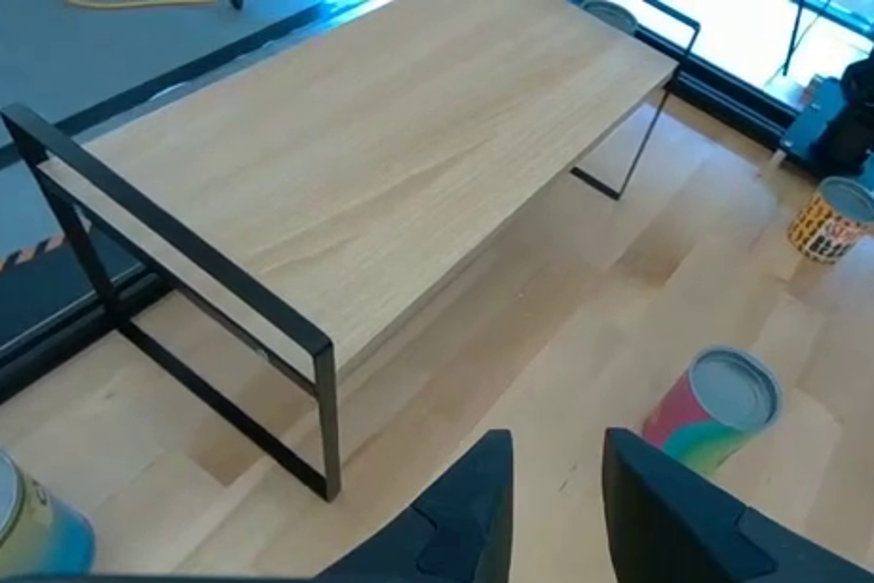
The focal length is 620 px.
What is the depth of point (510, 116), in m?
0.41
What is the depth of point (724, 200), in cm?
64.6
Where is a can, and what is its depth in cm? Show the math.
Position in the image: (721, 407)
Endpoints: (677, 380), (749, 439)
Size in the image = sqrt((749 - 677)**2 + (439 - 380)**2) = 93 px
True size ~ 5.8 cm
Depth = focal length * true size / size in the image = 620 * 5.8 / 93 = 38.7 cm
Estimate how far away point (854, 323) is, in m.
0.58
